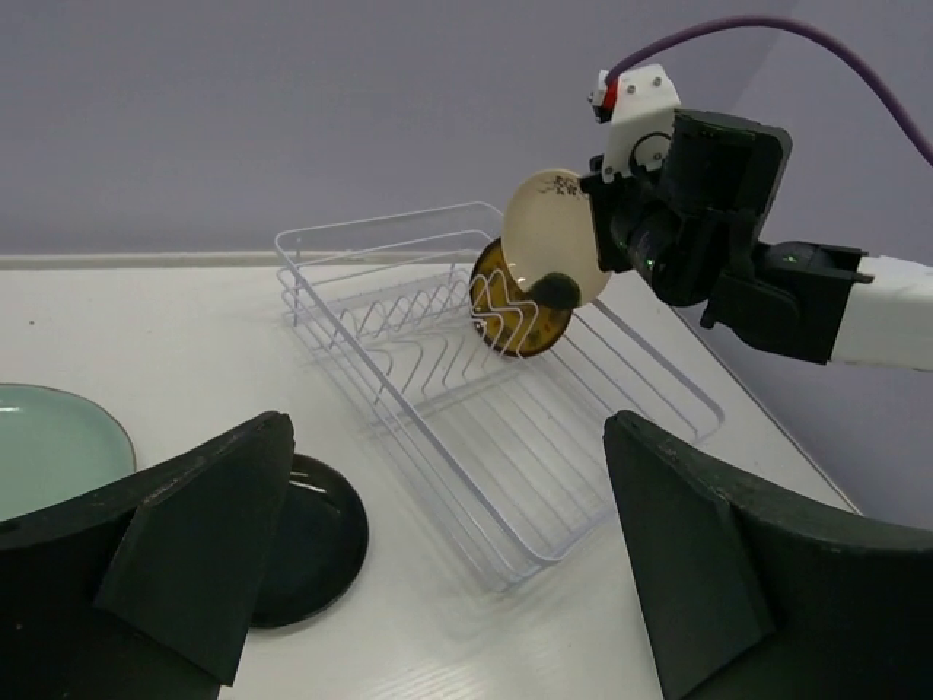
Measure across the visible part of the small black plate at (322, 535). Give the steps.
True span ≈ 12.6 cm
Edges: (299, 620), (338, 472)
Span in pixels = √((338 - 299)² + (620 - 472)²) = 153 px
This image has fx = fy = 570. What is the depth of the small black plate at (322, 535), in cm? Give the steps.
Depth = focal length · true span / span in pixels = 570 · 12.6 / 153 = 46.9 cm
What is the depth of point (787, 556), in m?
0.07
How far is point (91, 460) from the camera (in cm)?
44.8
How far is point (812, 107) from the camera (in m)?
0.78
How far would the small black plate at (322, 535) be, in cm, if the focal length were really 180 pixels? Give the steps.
Depth = focal length · true span / span in pixels = 180 · 12.6 / 153 = 14.8 cm
